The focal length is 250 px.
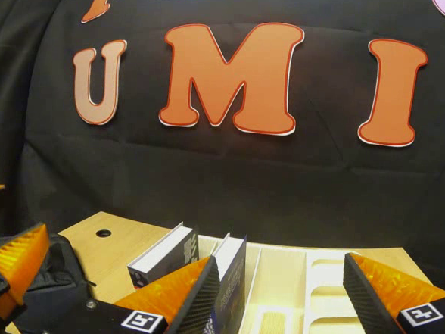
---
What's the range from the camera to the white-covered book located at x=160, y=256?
approximately 11.3 in

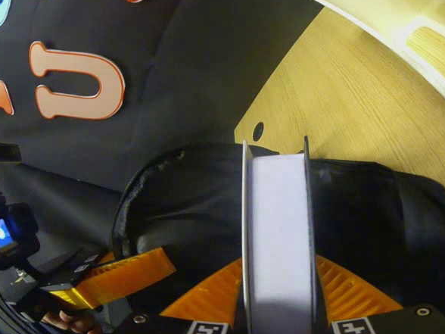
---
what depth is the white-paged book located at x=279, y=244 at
approximately 4.4 in

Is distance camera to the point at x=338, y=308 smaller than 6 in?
yep

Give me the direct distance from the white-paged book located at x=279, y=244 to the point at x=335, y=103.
approximately 13.1 in

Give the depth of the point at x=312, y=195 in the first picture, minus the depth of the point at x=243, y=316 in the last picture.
19.5 in

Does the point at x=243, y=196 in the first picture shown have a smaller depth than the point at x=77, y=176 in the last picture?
yep

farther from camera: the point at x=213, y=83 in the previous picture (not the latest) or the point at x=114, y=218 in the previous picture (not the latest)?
the point at x=114, y=218 in the previous picture (not the latest)

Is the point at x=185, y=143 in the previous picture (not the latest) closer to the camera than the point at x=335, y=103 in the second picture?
nope

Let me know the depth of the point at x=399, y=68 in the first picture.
approximately 15.5 in

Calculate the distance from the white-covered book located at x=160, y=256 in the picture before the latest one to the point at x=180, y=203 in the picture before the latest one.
approximately 17.7 in

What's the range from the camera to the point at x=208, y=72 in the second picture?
approximately 23.3 in

